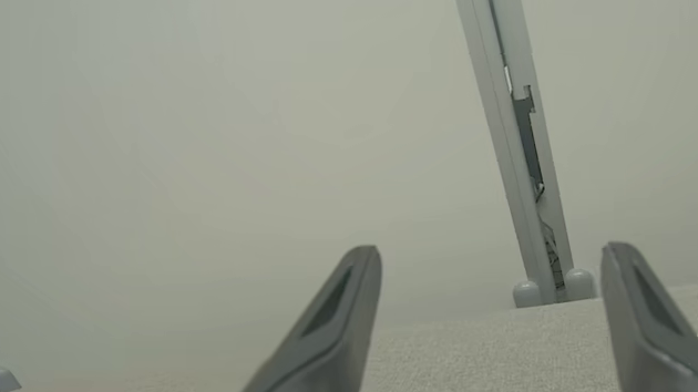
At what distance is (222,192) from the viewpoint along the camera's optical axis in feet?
2.73

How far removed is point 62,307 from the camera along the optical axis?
1.02 metres

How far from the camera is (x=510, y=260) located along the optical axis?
0.72 meters

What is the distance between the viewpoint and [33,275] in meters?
1.01

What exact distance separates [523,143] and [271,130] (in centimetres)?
33.2

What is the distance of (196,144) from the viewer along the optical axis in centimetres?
81.7

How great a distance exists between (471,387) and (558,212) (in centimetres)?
39.3

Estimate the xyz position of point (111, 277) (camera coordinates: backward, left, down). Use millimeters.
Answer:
(-959, 361, 129)

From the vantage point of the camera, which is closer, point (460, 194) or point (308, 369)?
point (308, 369)

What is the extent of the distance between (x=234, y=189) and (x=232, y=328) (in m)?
0.24

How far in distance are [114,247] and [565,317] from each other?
0.73 m

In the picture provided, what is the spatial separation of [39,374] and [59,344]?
0.09 m

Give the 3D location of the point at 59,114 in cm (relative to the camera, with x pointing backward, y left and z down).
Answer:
(-87.6, 39.3, -11.2)

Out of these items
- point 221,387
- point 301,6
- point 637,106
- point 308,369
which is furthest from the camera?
point 301,6

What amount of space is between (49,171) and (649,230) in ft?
2.83

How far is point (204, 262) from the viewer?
2.911 ft

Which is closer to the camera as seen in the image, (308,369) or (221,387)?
(308,369)

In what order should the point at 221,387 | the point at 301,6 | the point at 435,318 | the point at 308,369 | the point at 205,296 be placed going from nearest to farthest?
the point at 308,369 → the point at 221,387 → the point at 301,6 → the point at 435,318 → the point at 205,296

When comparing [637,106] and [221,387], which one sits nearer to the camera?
[221,387]

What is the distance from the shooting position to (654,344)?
0.07m

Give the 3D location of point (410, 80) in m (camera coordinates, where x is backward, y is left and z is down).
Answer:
(-0.681, -0.075, -0.143)

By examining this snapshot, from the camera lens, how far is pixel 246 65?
750mm

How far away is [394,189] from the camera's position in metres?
0.74
